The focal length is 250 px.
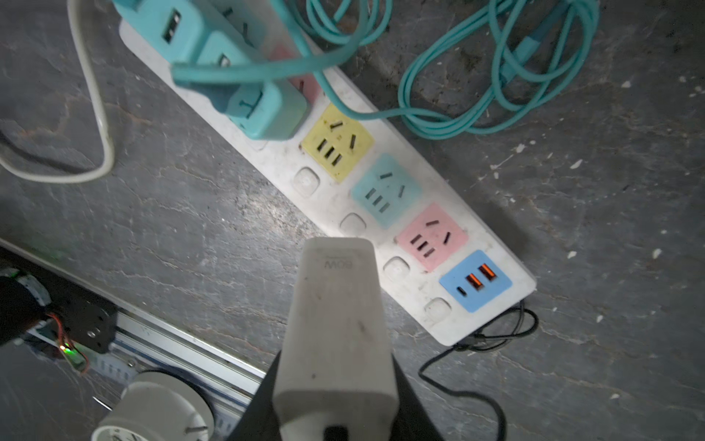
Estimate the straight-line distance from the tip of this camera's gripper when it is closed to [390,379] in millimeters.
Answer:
37

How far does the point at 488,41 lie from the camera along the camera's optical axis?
148mm

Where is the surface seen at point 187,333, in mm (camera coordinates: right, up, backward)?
(-164, -116, -271)

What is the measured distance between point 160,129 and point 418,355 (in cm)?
29.1

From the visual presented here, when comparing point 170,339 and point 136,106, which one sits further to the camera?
point 170,339

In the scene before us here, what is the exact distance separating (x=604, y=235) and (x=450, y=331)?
123 millimetres

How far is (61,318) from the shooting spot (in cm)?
27.8

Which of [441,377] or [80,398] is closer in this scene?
[441,377]

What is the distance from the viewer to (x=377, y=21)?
0.504ft

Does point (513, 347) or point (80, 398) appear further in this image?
point (80, 398)

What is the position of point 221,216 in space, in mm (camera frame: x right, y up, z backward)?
(-102, 3, -217)

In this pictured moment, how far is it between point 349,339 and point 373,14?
170 millimetres

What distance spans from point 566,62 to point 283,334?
287 mm

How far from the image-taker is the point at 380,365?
2.55 inches

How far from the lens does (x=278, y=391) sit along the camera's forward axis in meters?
0.061

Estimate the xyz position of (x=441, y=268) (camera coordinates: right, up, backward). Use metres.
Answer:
(0.071, -0.031, -0.167)

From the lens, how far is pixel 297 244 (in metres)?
0.213

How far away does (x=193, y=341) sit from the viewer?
0.274 meters

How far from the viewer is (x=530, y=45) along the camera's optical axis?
0.441 feet

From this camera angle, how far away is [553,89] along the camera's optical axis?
149 mm

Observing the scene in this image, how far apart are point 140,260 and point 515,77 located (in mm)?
344

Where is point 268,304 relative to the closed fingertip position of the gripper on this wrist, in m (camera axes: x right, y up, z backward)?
(-0.066, -0.025, -0.145)

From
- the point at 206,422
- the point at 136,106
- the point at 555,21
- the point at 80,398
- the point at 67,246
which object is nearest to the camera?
the point at 555,21

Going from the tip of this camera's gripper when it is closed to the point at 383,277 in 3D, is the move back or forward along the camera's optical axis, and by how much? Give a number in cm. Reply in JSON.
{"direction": "forward", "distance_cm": 8.2}

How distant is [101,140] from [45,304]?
200mm

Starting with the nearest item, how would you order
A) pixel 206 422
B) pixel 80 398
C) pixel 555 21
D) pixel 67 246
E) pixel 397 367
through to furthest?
pixel 397 367 < pixel 555 21 < pixel 67 246 < pixel 206 422 < pixel 80 398

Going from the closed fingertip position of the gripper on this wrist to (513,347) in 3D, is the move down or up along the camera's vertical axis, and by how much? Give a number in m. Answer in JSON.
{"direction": "down", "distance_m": 0.051}
